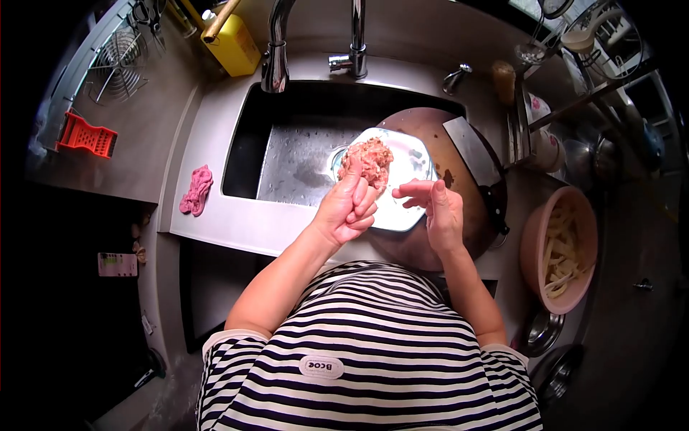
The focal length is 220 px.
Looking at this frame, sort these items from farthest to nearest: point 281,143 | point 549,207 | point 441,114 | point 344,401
point 281,143 > point 441,114 > point 549,207 > point 344,401

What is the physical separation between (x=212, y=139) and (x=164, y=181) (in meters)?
0.187

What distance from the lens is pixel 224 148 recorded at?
48.8 cm

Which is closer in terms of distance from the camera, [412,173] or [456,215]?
[456,215]

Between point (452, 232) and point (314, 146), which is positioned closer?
point (452, 232)

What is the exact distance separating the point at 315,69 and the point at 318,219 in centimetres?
47.7

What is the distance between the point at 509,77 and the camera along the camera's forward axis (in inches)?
13.58

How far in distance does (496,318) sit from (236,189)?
81.0 centimetres

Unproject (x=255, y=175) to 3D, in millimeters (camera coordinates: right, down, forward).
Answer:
(-347, -169, 687)

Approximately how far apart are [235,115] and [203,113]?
131 mm

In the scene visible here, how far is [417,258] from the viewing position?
440 mm

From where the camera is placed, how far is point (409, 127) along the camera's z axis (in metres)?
0.449

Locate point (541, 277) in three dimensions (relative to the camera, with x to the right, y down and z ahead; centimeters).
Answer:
(42.1, 12.0, 36.2)

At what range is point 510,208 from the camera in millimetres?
487

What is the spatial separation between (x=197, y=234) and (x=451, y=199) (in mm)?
599

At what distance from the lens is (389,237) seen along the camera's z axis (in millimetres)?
439

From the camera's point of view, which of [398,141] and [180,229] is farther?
[180,229]

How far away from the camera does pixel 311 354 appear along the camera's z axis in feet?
0.591

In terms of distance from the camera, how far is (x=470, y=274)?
28.7cm

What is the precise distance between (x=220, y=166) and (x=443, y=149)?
555 mm

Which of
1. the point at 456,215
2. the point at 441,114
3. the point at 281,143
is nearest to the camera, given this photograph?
the point at 456,215

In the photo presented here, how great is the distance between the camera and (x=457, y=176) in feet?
1.471

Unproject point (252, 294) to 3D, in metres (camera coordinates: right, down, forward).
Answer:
(-0.155, 0.103, 0.288)
